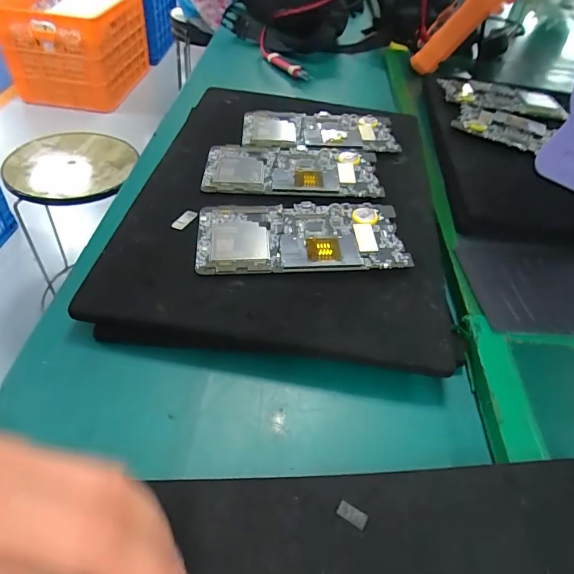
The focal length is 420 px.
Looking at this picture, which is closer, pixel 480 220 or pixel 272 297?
pixel 272 297

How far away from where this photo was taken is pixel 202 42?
61.90 inches

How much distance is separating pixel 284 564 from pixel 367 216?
0.242 metres

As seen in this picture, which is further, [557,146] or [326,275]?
[557,146]

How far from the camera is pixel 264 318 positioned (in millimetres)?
277

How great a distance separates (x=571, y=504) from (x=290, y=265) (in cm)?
20.7

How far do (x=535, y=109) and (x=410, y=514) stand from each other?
505 millimetres

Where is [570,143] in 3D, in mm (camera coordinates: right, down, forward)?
(254, -129, 379)

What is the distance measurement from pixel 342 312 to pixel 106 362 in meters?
0.159

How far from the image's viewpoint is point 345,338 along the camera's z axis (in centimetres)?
26.9

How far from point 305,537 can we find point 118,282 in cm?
19.7

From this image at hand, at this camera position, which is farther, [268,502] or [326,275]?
[326,275]

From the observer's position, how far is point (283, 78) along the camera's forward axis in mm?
627

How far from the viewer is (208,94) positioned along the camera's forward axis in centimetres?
50.4

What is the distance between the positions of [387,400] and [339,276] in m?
0.090

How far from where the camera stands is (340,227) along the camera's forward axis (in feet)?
1.090

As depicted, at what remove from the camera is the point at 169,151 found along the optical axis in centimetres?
41.3

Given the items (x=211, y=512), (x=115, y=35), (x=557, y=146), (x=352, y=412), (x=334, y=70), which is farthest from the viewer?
(x=115, y=35)

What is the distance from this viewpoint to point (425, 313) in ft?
0.947

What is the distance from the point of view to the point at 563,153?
0.387 metres

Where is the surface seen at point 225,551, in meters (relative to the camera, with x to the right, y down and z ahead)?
(-0.029, 0.125, 0.200)

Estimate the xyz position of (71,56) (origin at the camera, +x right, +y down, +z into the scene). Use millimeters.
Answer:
(-987, -1052, 1935)

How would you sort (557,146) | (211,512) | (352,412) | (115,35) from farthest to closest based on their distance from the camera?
(115,35), (557,146), (352,412), (211,512)
